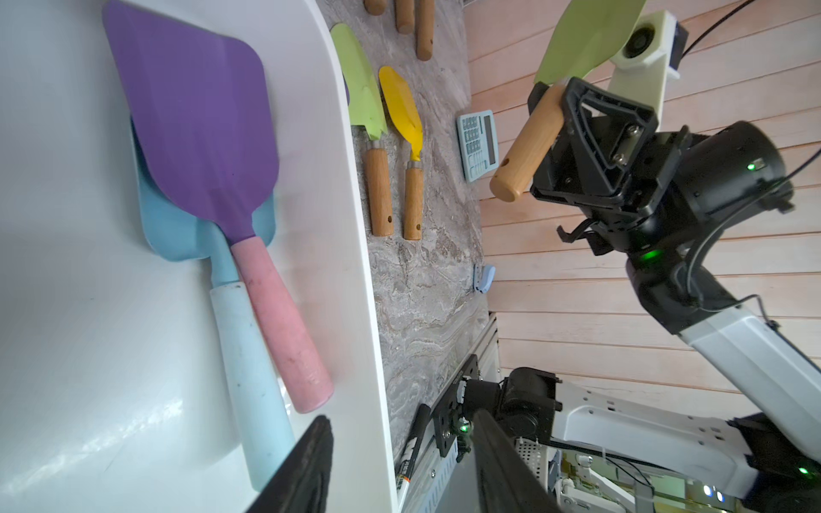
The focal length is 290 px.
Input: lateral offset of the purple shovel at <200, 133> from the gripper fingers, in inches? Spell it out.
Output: left: four inches
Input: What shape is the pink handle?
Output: It is a long, rounded cylinder.
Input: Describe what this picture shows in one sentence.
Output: A purple and a light-blue shovel lie in a white container, while a robot arm holds a green tool with a wooden handle over a grey marbled surface where more tools lie.
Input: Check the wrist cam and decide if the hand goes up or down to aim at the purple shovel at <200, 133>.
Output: up
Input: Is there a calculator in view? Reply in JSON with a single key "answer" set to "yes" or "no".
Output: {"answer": "yes"}
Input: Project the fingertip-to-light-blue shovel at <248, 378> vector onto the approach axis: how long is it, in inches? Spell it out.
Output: two inches
